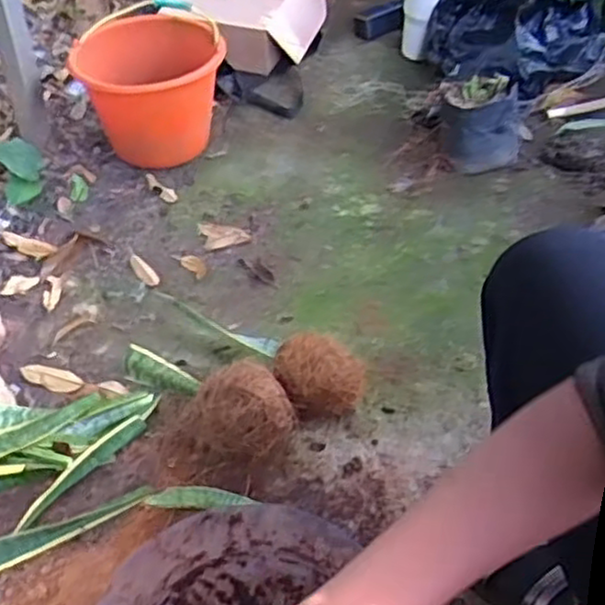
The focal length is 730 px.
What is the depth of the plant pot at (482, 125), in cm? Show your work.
Edges: (516, 88), (454, 170)
Actual span: about 18.1 cm
Span in the image = sqrt((516 - 454)^2 + (170 - 88)^2) = 103 px
Distance = focal length * actual span / span in the image = 730 * 18.1 / 103 = 128.3 cm
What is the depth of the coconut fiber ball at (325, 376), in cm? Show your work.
Edges: (272, 372), (366, 372)
Actual span: about 12.6 cm
Span in the image = 366 - 272 = 94 px
Distance = focal length * actual span / span in the image = 730 * 12.6 / 94 = 97.9 cm
